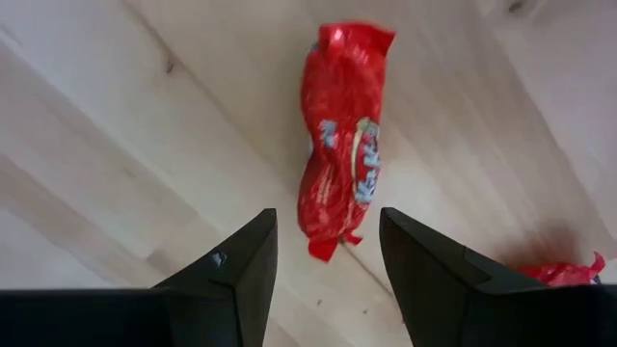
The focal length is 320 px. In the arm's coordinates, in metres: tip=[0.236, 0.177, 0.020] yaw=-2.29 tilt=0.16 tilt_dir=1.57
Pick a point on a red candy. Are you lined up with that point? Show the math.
Red candy: pixel (343, 183)
Where the gripper would land: (337, 217)
Error right in the picture ~ 0.002 m
Error up in the picture ~ 0.013 m
Picture right, in the arm's axes = (cos(yaw), sin(yaw)) = (cos(-2.29), sin(-2.29)) = (-0.659, -0.752)
Picture up, in the arm's axes = (-sin(yaw), cos(yaw)) = (0.752, -0.659)
Move = error right * picture right + error up * picture up = 0.002 * (-0.659, -0.752) + 0.013 * (0.752, -0.659) = (0.008, -0.010) m
Goal = tip + move = (0.236, 0.177) + (0.008, -0.010) = (0.244, 0.167) m
Distance to move = sqrt(0.008**2 + (-0.010)**2) = 0.013 m
Lined up (within 0.02 m)? 0.013 < 0.02, so yes
